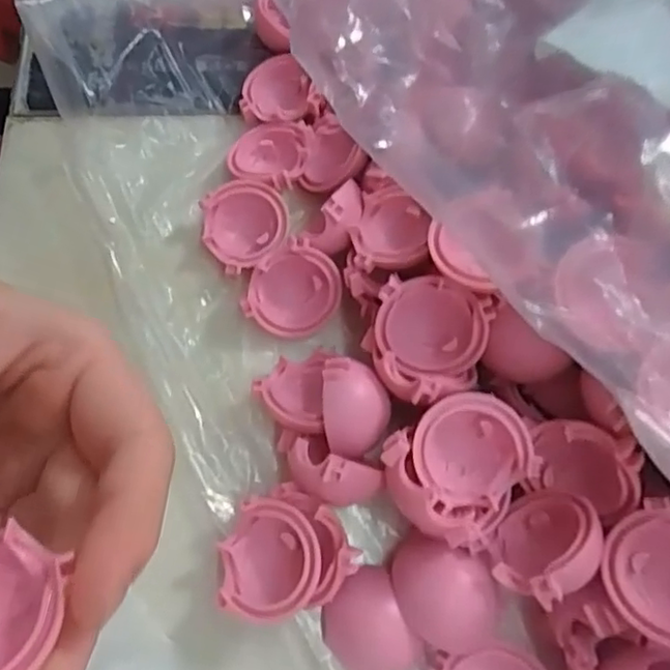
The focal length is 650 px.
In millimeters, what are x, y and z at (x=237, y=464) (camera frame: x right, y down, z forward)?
(-32, 39, 202)

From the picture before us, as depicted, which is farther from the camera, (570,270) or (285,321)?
(285,321)

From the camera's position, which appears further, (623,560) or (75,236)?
(75,236)

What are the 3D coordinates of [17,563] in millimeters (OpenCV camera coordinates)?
(-59, 42, 116)

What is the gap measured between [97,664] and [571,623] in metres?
0.13

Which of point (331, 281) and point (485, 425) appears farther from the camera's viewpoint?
point (331, 281)

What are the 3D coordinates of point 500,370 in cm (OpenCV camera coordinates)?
(4.5, 0.9, 19.9)

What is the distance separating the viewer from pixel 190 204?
22.5 cm

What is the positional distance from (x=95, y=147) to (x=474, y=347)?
0.15 meters

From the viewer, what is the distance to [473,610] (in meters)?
0.18

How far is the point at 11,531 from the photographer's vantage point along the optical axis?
115mm

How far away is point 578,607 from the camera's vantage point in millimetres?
185

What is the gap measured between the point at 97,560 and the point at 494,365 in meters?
0.12

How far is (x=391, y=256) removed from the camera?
0.644ft

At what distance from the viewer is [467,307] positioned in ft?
0.62

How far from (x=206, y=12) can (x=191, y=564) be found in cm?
21.0

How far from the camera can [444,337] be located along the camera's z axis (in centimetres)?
19.8

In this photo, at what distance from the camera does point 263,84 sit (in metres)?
0.24

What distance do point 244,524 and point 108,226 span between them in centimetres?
11.0

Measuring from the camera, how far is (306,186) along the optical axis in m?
0.23
